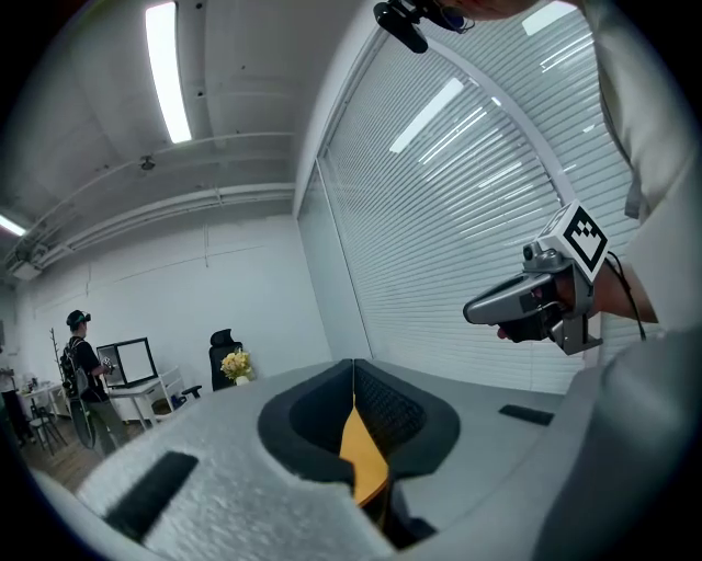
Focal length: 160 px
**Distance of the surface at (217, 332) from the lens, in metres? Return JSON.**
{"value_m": 1.55}

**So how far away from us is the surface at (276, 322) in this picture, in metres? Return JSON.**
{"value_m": 2.11}

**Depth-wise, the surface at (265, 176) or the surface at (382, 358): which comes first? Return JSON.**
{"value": "surface at (382, 358)"}

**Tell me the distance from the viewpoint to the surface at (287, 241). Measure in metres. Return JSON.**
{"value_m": 2.39}

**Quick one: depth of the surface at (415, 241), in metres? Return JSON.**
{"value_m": 0.65}

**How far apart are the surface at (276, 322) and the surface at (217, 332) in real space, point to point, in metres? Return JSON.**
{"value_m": 0.77}

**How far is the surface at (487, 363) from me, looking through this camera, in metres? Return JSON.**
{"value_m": 0.44}

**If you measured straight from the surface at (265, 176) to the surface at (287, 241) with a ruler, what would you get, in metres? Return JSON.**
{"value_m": 1.18}

